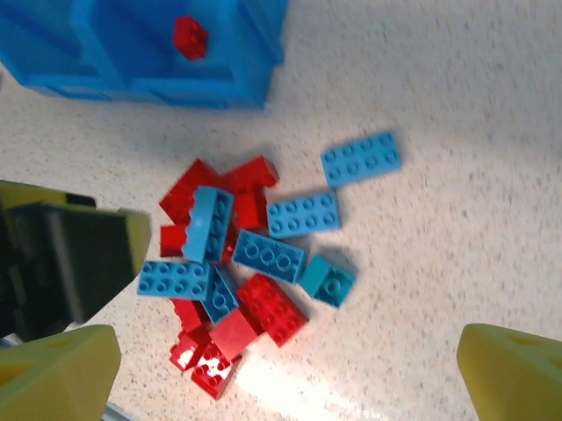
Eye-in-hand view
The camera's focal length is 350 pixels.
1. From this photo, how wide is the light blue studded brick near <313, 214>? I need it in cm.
Roughly 3.2 centimetres.
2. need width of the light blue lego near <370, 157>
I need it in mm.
Looks like 34 millimetres.
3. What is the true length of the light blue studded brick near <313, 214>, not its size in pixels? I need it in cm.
6.4 centimetres or so.
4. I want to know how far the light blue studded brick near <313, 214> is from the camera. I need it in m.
I'd estimate 0.304 metres.
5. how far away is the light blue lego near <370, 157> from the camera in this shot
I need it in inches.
11.5 inches from the camera.
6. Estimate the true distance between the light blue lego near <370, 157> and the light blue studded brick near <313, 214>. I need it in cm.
Best guess: 6.9 centimetres.
